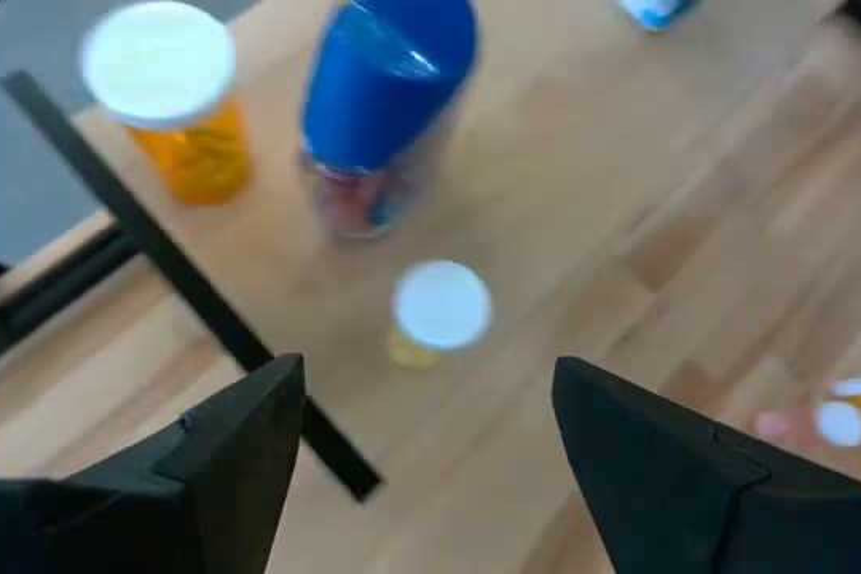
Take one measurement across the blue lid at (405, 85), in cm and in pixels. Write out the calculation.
Physical size ~ 4.3 cm
Endpoints: (311, 85), (459, 85)
Apparent size = 459 - 311 = 148 px
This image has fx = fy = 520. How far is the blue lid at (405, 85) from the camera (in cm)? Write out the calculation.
Depth = focal length * physical size / apparent size = 520 * 4.3 / 148 = 15.1 cm
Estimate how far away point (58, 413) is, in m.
0.324
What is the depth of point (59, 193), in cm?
125.5
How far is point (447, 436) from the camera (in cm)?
34.9
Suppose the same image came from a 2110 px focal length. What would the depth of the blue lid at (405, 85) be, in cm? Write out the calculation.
Depth = focal length * physical size / apparent size = 2110 * 4.3 / 148 = 61.3 cm
